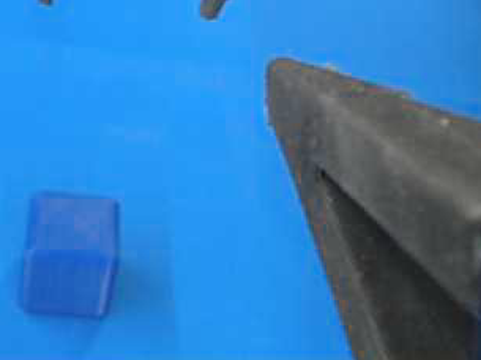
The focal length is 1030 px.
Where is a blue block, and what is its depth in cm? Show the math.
Position in the image: (70, 259)
Edges: (66, 315), (76, 196)
Span in pixels = √((76 − 66)² + (315 − 196)²) = 119 px
True span ≈ 5.2 cm
Depth = focal length × true span ÷ span in pixels = 1030 × 5.2 ÷ 119 = 45.0 cm
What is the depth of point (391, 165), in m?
0.112
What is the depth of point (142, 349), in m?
0.446
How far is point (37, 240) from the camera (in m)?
0.431
